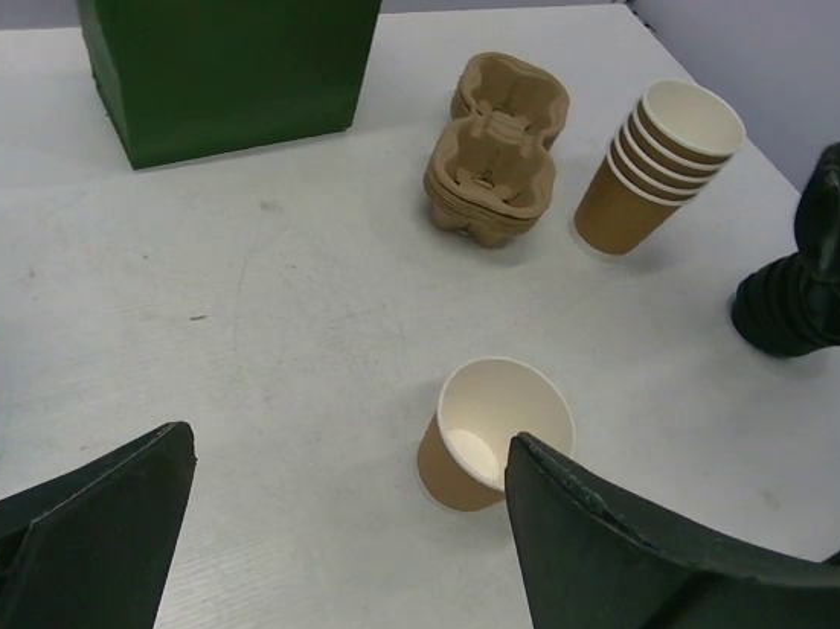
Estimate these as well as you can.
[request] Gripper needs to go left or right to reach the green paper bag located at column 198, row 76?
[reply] Compared with the jaws, the green paper bag is off to the left.
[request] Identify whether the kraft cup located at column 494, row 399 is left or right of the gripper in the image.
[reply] With respect to the fingers, the kraft cup located at column 494, row 399 is located on the right.
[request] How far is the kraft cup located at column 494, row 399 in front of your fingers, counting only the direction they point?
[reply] In the gripper's forward direction, the gap from the tips to the kraft cup located at column 494, row 399 measures 0.165m.
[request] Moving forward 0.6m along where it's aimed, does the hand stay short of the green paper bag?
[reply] no
